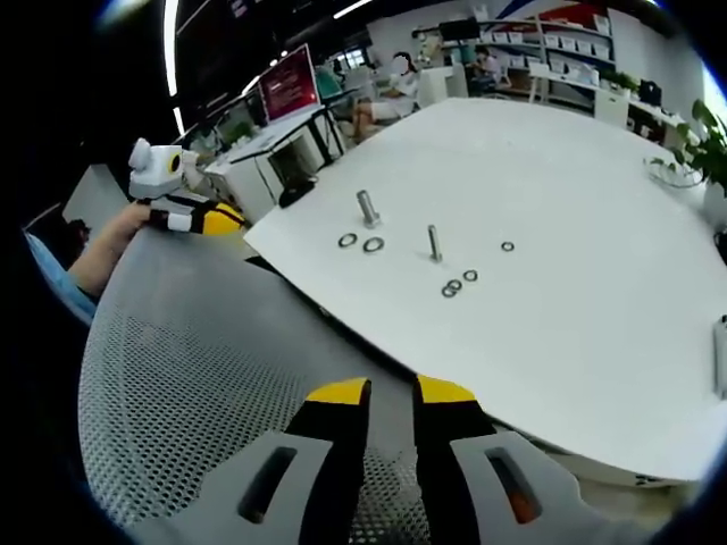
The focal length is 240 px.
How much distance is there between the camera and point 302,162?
2.187m

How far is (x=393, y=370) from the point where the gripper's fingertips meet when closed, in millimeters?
155

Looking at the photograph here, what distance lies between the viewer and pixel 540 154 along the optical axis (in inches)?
17.14

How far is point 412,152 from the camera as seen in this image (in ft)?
1.941

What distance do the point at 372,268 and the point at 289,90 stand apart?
775 mm

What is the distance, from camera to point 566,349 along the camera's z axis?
0.630 feet

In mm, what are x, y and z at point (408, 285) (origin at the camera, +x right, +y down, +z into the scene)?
(40, 18, 318)

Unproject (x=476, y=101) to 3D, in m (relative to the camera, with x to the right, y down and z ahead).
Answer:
(0.472, -0.817, 0.866)

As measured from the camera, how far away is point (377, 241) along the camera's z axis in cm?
39.4

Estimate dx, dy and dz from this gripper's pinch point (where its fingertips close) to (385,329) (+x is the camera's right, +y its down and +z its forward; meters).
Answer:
(-0.002, 0.015, 0.157)

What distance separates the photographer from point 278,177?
6.863 feet

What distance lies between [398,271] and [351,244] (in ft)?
0.370

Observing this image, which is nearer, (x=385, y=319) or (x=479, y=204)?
(x=385, y=319)

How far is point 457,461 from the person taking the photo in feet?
0.162

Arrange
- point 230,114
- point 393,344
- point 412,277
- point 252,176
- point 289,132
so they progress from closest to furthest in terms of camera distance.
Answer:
point 393,344 → point 412,277 → point 289,132 → point 252,176 → point 230,114

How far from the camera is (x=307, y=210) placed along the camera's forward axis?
1.803ft

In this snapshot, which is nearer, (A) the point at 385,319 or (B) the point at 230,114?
(A) the point at 385,319

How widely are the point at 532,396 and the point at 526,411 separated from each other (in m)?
0.016

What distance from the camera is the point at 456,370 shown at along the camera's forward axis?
0.743 feet

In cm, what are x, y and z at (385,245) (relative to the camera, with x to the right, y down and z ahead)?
(1.2, -4.1, 38.2)

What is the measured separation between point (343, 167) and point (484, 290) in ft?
1.837

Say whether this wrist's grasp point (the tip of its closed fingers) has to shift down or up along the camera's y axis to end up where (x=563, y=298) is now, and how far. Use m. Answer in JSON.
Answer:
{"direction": "up", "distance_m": 0.023}

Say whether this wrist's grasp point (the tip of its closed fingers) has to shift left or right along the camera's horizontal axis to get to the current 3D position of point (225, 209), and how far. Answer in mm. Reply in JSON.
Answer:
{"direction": "left", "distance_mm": 221}

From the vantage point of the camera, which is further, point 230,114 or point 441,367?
point 230,114

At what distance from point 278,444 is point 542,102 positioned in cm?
523.1

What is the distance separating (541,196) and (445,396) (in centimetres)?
41.8

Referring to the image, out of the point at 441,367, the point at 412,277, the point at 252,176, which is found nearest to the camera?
the point at 441,367
